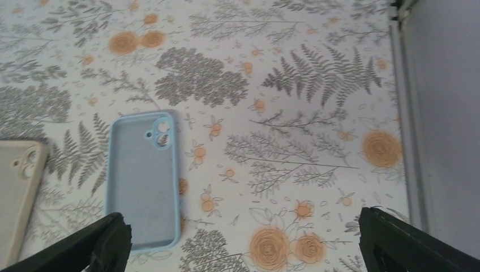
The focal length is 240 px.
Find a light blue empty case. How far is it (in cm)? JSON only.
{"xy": [141, 181], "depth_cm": 27.0}
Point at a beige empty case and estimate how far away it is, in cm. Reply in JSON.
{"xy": [17, 187], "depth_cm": 26.8}
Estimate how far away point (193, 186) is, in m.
0.269
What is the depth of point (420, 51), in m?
0.331
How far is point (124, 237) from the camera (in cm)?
9.2
